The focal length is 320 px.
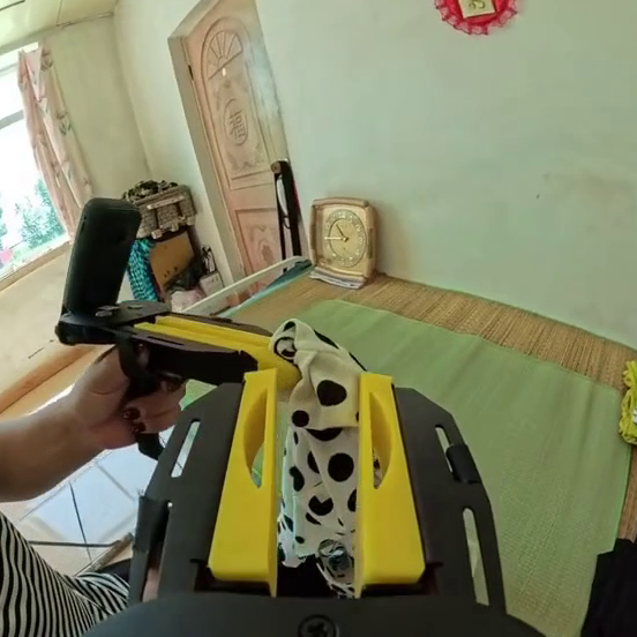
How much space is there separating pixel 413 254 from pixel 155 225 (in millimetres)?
1932

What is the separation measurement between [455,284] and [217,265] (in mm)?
2013

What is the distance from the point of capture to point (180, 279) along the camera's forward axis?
2602mm

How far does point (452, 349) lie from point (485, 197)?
0.548 meters

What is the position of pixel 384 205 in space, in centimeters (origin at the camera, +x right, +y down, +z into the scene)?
(27.6, -48.2, 133.7)

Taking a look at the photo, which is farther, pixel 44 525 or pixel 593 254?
pixel 44 525

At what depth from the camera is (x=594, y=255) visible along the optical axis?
0.809 meters

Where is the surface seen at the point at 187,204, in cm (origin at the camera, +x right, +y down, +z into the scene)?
(-102.6, -93.5, 242.8)

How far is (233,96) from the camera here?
5.745ft

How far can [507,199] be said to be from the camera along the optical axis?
96.4cm

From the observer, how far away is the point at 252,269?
8.267 ft

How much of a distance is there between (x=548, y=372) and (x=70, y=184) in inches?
135.48

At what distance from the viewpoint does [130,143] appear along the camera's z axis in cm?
261.7

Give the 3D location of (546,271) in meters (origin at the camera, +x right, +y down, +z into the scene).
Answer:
(0.774, -0.193, 0.959)

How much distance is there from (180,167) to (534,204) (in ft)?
8.217

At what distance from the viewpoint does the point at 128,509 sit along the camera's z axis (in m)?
1.180

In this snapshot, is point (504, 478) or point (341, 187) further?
point (341, 187)

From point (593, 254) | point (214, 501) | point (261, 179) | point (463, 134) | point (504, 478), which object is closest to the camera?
point (214, 501)

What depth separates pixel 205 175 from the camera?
2.260 metres

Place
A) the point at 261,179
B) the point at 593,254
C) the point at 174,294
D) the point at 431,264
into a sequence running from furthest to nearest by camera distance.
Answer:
the point at 174,294 > the point at 261,179 > the point at 431,264 > the point at 593,254

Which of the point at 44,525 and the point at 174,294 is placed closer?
the point at 44,525

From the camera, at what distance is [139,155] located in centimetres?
270.3

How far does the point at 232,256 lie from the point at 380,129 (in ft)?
5.438
